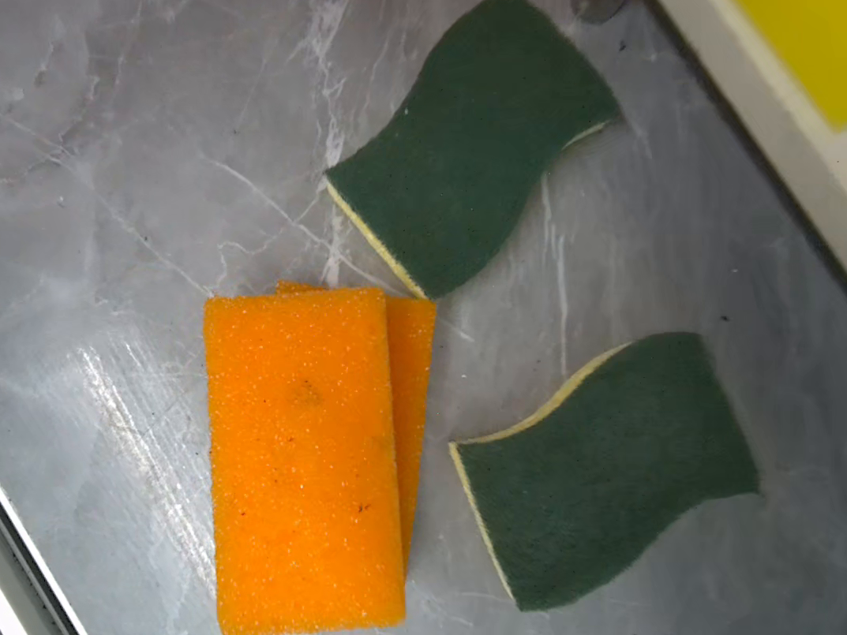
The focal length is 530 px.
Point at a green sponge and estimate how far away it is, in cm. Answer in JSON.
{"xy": [506, 95], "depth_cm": 21.9}
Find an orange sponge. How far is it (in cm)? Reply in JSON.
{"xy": [411, 315], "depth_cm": 21.8}
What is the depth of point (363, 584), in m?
0.187
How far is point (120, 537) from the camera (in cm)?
23.1
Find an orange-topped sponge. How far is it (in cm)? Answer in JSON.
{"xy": [296, 351], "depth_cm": 19.1}
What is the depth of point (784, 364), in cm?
24.2
